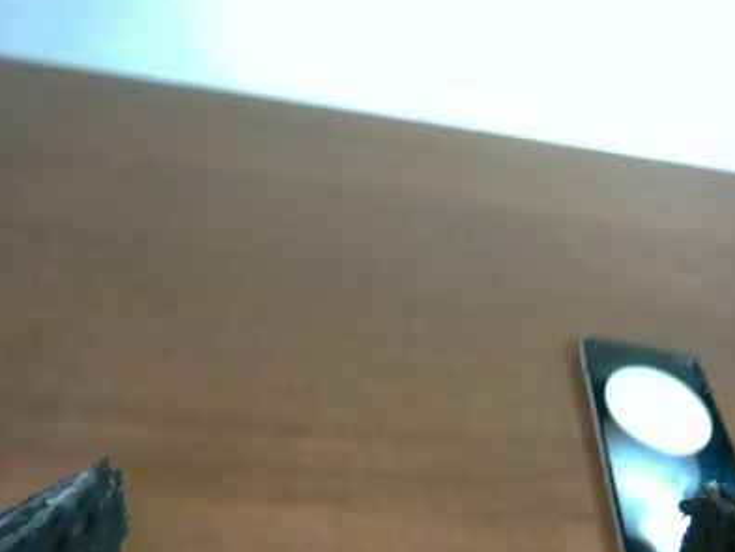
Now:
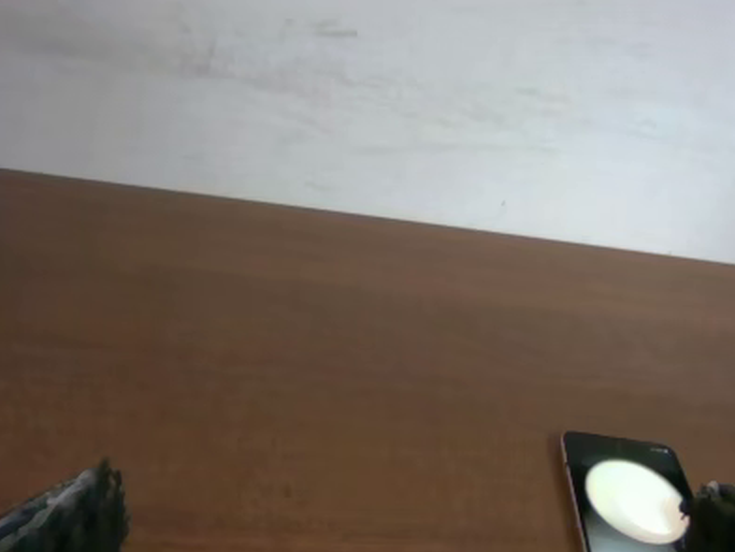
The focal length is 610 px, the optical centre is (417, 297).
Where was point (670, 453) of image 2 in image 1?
[694, 363]
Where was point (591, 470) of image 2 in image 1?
[612, 377]
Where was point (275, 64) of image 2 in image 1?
out of view
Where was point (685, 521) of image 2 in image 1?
[708, 431]
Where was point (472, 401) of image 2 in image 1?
[487, 306]
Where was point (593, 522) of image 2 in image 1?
[612, 430]
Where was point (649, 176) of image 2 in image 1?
[682, 77]
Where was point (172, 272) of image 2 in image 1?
[171, 167]
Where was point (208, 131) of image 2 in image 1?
[206, 17]
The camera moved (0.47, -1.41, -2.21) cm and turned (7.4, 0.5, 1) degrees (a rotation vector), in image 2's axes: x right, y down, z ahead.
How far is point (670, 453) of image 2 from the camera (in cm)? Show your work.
Match in image 1: (694, 363)
Lens distortion: small
With the camera's turn undone = (694, 363) rotated by (-7.4, -0.5, -1) degrees = (695, 439)
Disparity in x = 695 − 670 = 25 px
Pixels from centre = 695 − 417 = 278 px
Depth = (focal length × move right − pixels from centre × move ahead) ÷ disparity = (610 × 0.47 − 278 × (-2.21)) ÷ 25 = (286.7 − (-614.38)) ÷ 25 = 901.08 ÷ 25 = 36.0 cm
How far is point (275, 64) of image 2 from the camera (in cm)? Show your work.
Match in image 1: out of view, so can't triangulate
Depth by eye ≈ 55.0 cm
